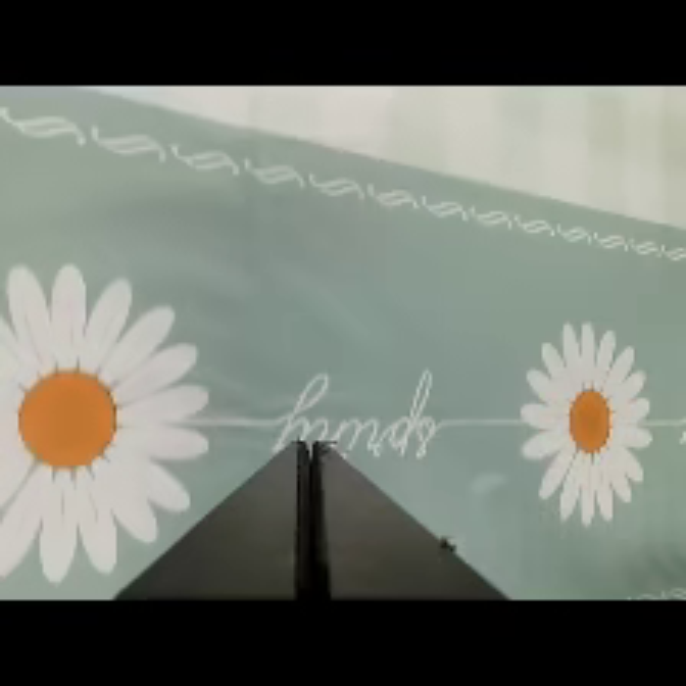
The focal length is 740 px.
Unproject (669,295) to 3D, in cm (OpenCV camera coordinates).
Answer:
(24.0, -4.1, 50.5)

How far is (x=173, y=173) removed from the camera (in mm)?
321

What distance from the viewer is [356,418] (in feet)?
1.198

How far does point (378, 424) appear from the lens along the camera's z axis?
0.371 meters

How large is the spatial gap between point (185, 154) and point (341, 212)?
84 mm

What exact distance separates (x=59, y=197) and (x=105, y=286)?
39 mm

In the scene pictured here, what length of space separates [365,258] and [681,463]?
0.285 metres

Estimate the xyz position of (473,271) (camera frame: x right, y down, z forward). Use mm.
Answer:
(86, -47, 411)

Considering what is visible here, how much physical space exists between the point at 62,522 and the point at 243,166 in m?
0.173

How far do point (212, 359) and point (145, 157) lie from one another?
92 millimetres

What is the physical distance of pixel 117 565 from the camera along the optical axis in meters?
0.300

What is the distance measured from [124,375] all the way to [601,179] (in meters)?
0.334

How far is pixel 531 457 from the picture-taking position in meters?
0.426

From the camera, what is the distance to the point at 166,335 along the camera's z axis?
31.6 centimetres

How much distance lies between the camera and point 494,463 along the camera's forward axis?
1.350 ft

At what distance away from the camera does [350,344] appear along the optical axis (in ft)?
1.198

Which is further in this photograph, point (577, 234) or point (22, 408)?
point (577, 234)

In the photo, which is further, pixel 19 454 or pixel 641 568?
pixel 641 568

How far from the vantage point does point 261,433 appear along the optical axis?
13.28 inches

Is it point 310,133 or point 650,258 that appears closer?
point 310,133

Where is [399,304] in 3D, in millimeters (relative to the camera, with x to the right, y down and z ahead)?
(41, -26, 383)
